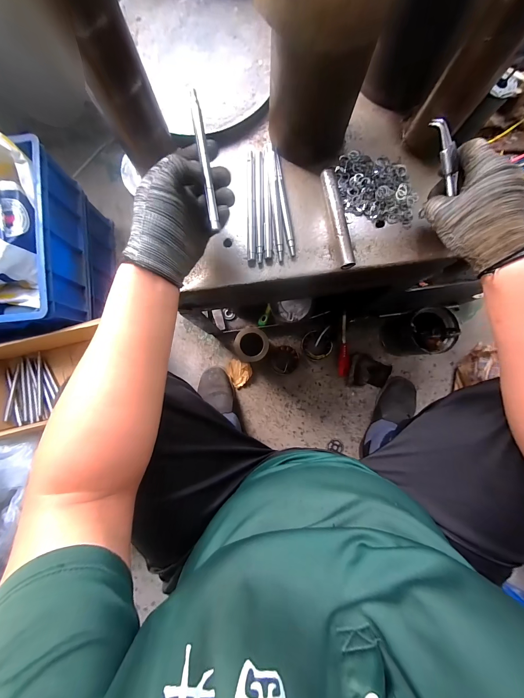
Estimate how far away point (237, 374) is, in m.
0.791
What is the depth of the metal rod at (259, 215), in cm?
38.9
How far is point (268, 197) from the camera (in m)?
0.381
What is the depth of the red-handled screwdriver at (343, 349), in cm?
81.0
